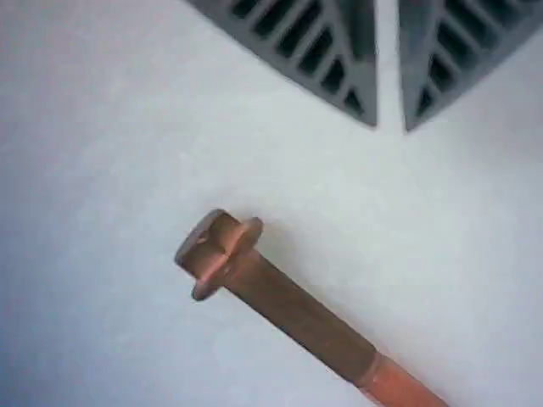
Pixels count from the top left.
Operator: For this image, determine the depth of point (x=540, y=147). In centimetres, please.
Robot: ~20.0 centimetres
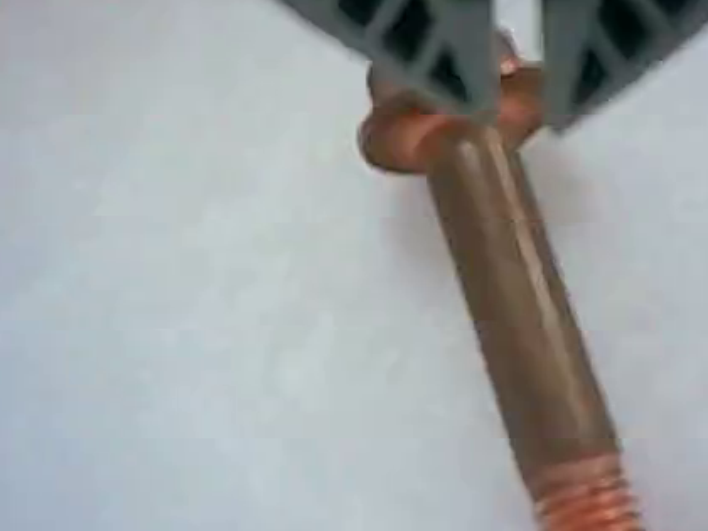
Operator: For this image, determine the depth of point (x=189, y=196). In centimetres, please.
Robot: ~16.5 centimetres
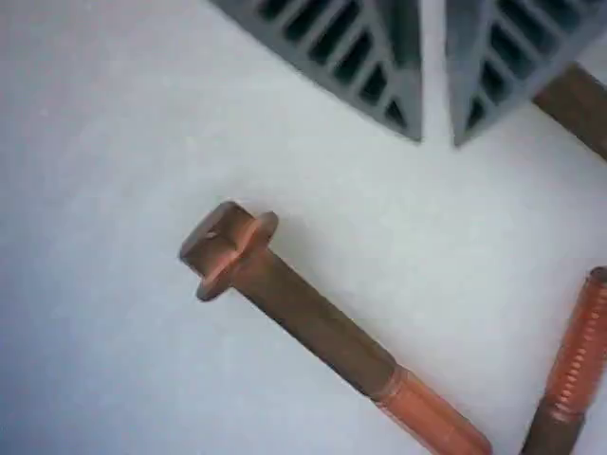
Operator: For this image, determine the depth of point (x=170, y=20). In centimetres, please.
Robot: ~21.0 centimetres
